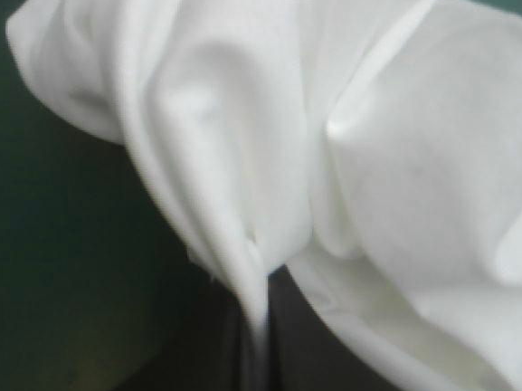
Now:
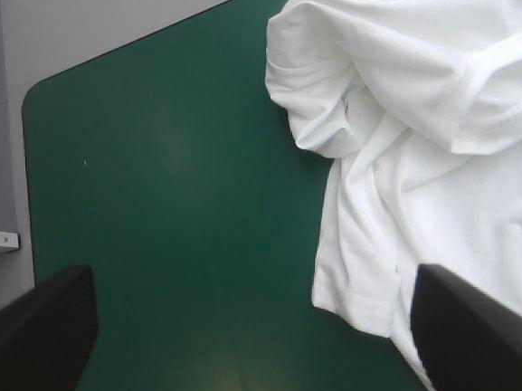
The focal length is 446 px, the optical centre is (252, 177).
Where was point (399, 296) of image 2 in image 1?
out of view
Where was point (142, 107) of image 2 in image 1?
out of view
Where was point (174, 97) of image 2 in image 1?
out of view
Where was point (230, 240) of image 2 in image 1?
out of view
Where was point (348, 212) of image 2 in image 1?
out of view
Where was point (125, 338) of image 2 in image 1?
out of view
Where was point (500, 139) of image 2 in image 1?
out of view
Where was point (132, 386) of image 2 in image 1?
out of view
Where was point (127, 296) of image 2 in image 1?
out of view
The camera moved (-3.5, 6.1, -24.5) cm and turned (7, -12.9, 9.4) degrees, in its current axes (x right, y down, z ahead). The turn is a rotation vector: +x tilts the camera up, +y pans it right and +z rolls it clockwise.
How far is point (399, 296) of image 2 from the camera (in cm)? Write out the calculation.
Match in image 1: out of view, so can't triangulate
Depth by eye ≈ 34.6 cm
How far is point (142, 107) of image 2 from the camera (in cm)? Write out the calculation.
Match in image 1: out of view, so can't triangulate
Depth by eye ≈ 48.8 cm
